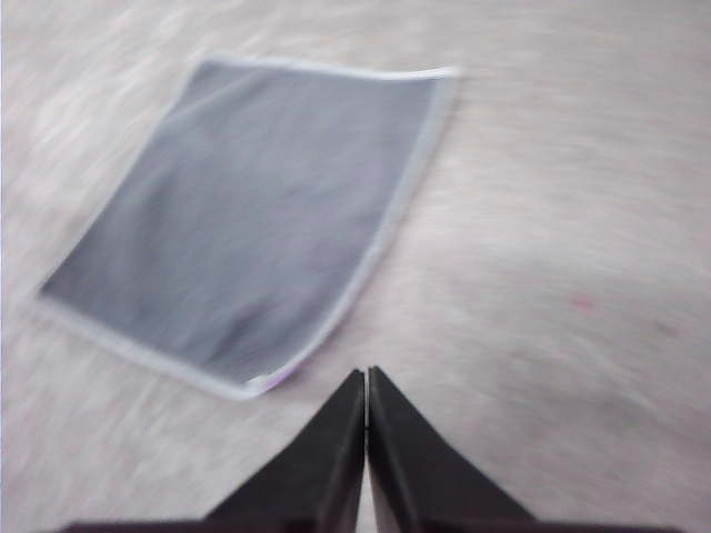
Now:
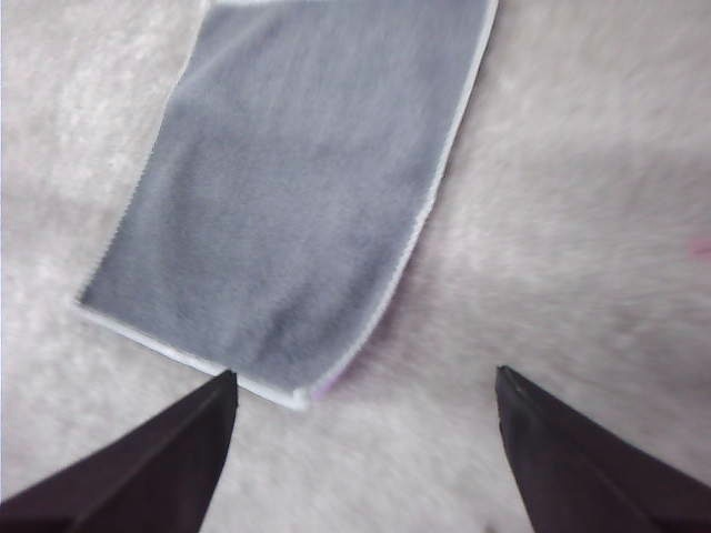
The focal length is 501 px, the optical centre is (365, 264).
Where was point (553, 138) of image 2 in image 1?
[479, 206]
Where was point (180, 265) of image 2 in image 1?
[144, 273]
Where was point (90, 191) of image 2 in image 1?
[59, 198]
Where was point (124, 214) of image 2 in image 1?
[94, 222]
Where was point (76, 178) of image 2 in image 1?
[45, 184]
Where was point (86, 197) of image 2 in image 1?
[53, 203]
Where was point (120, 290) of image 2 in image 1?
[79, 289]
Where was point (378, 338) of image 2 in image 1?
[322, 349]
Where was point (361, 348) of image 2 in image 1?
[309, 355]
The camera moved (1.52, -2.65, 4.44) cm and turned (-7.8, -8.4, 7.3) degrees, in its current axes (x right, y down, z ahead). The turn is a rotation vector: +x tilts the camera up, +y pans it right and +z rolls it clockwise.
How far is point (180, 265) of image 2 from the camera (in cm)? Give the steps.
Match in image 1: (144, 273)
Lens distortion: small
Corrected for the turn = (144, 273) rotated by (7.8, 8.4, -7.3) degrees = (225, 228)
Shift in x = 225 - 180 = 45 px
Pixels from centre = 225 - 365 = -140 px
Depth = (focal length * move right - pixels from centre * move ahead) / shift = (501 * 1.52 - (-140) * 4.44) / 45 = (761.52 - (-621.6)) / 45 = 1383.12 / 45 = 30.7 cm
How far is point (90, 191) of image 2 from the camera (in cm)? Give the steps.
Match in image 1: (59, 198)
Lens distortion: small
Corrected for the turn = (59, 198) rotated by (7.8, 8.4, -7.3) degrees = (137, 168)
Shift in x = 137 - 90 = 47 px
Pixels from centre = 137 - 365 = -228 px
Depth = (focal length * move right - pixels from centre * move ahead) / shift = (501 * 1.52 - (-228) * 4.44) / 47 = (761.52 - (-1012.32)) / 47 = 1773.84 / 47 = 37.7 cm
